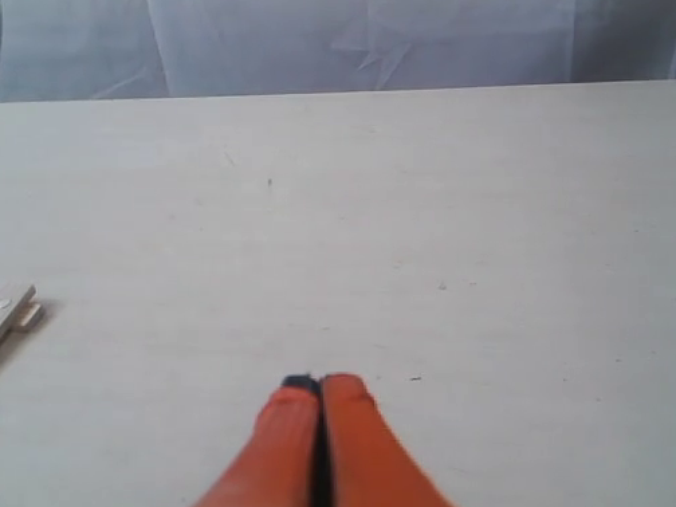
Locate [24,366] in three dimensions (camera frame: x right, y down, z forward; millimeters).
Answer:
(-176, 64, 372)

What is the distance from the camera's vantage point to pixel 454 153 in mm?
551

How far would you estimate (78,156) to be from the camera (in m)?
0.580

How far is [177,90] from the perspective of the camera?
80.0 centimetres

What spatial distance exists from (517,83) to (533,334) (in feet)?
1.497

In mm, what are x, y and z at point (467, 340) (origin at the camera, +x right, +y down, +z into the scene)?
(73, 49, 373)

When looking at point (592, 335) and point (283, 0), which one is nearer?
point (592, 335)

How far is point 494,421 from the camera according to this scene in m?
0.327

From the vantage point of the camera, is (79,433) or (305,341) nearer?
(79,433)

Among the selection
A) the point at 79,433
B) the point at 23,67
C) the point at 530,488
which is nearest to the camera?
the point at 530,488

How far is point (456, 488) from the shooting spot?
29.8 centimetres

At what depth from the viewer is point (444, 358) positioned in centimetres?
36.2

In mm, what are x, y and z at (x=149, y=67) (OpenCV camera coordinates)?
(-224, -221, 785)

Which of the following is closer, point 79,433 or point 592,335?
point 79,433

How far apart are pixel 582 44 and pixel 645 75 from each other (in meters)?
0.086

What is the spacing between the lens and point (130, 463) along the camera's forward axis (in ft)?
1.039

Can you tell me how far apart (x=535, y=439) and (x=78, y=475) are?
21.6 centimetres

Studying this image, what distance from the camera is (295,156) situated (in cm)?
56.0

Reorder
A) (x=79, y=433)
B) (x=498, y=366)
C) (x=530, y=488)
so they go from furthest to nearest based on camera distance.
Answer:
(x=498, y=366), (x=79, y=433), (x=530, y=488)

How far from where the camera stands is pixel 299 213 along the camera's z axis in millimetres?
487

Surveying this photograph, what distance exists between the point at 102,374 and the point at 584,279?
0.950 feet

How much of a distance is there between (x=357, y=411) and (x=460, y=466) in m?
0.226

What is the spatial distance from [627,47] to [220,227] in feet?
1.681
